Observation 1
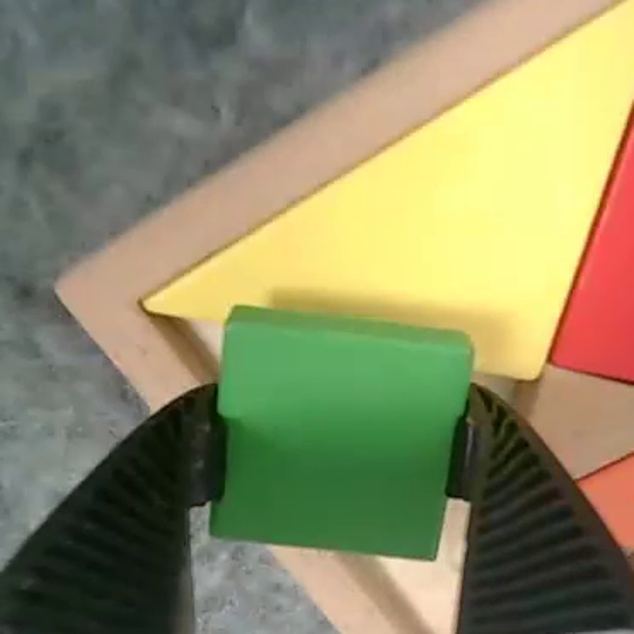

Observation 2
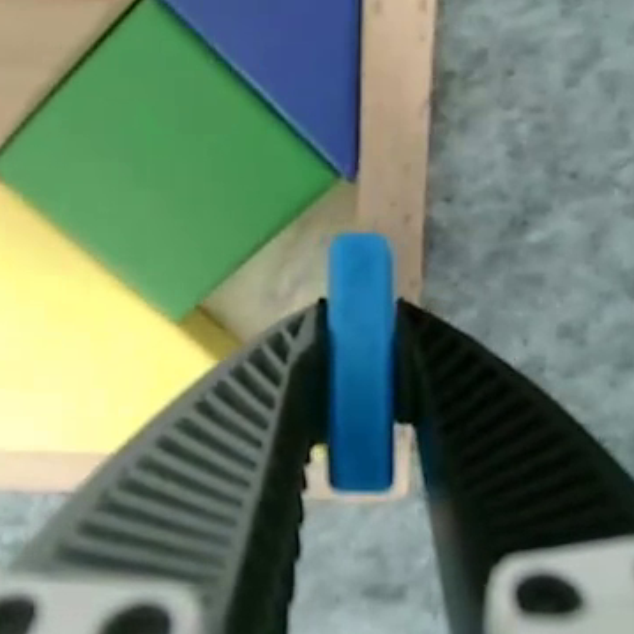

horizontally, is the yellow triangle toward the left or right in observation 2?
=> left
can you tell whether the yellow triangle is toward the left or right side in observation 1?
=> right
